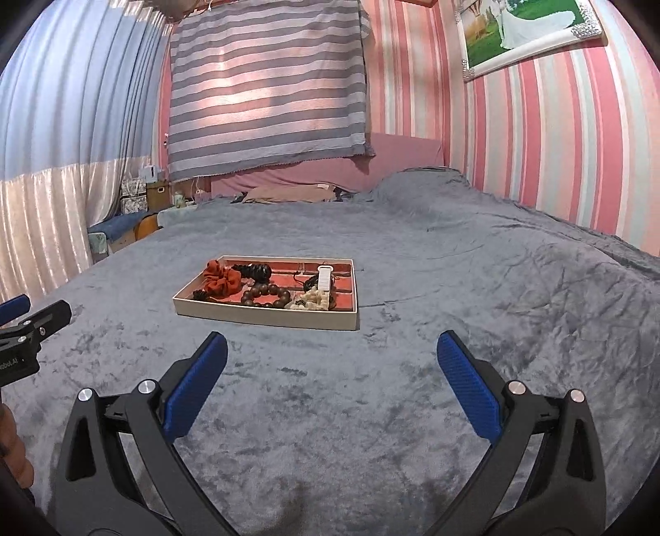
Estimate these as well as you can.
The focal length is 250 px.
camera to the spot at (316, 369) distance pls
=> Roughly 0.310 metres from the viewpoint.
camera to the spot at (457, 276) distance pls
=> Roughly 0.558 metres from the viewpoint.
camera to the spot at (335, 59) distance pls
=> Roughly 1.582 metres from the viewpoint.
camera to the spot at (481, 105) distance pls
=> Roughly 1.289 metres from the viewpoint.
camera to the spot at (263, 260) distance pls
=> Roughly 0.618 metres from the viewpoint.
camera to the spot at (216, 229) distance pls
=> Roughly 1.002 metres from the viewpoint.
